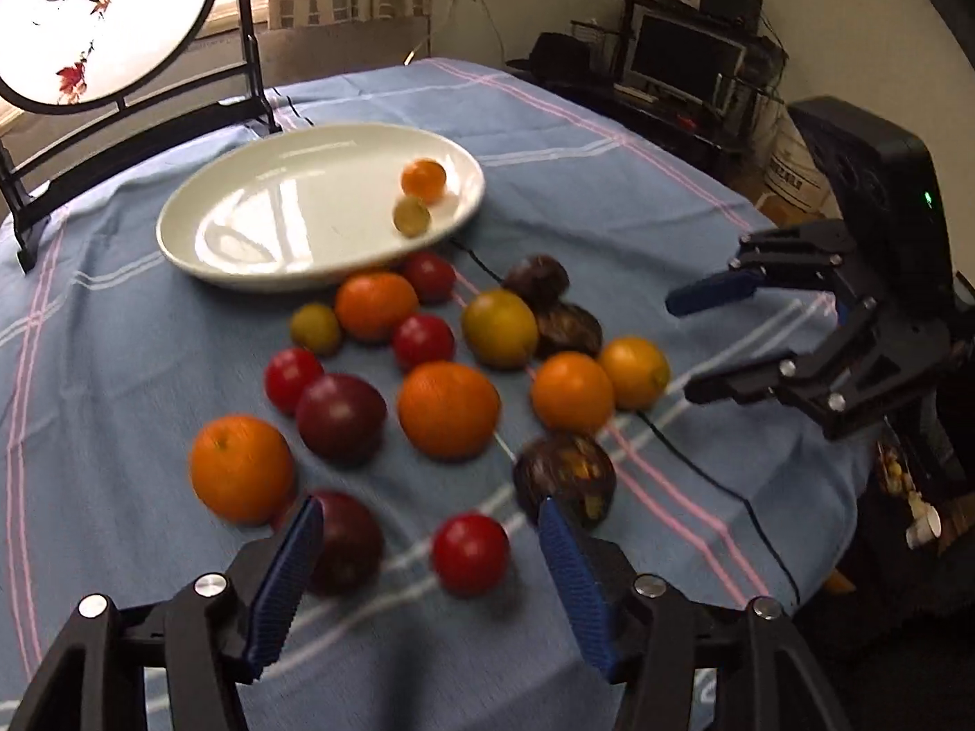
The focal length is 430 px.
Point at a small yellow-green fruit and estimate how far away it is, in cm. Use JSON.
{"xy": [412, 216], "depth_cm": 26.4}
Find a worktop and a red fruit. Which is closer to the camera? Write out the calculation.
Worktop: at (90, 426), depth: about 18.9 cm
Red fruit: at (471, 554), depth: about 14.2 cm
Compare the depths: 14.2 < 18.9
Closer to the camera: red fruit
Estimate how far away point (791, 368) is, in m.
0.12
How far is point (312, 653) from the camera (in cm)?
13.5
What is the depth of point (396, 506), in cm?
17.5
